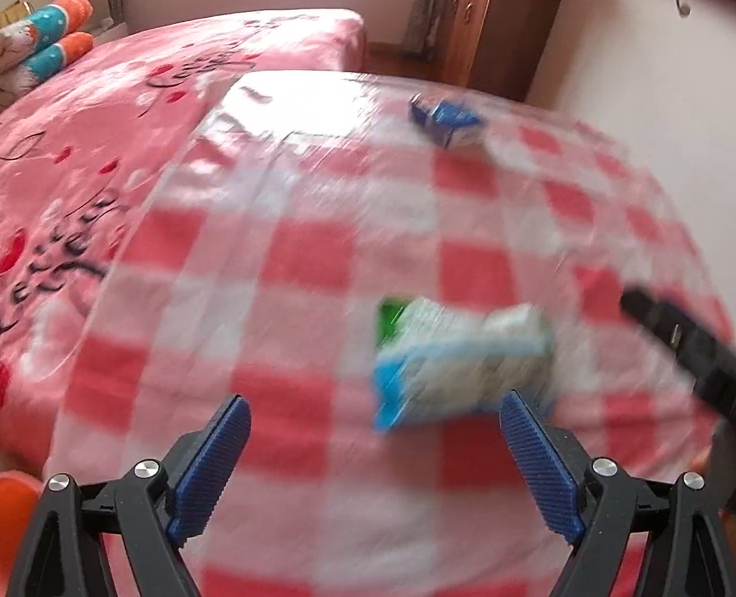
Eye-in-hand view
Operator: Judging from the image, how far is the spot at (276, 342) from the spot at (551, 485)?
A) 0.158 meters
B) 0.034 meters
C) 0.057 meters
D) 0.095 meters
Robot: A)
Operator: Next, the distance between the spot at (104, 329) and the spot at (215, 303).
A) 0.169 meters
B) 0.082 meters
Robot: B)
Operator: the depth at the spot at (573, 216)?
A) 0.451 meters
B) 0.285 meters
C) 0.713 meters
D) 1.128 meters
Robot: B)
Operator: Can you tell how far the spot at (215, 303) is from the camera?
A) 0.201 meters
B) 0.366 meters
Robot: A)
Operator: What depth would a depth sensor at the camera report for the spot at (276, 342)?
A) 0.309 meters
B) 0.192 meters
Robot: B)
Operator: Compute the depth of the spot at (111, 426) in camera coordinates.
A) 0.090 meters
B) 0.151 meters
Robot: B)
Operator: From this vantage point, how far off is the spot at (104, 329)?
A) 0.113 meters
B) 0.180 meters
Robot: B)
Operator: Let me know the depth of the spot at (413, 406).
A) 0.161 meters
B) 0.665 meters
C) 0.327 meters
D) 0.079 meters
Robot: A)
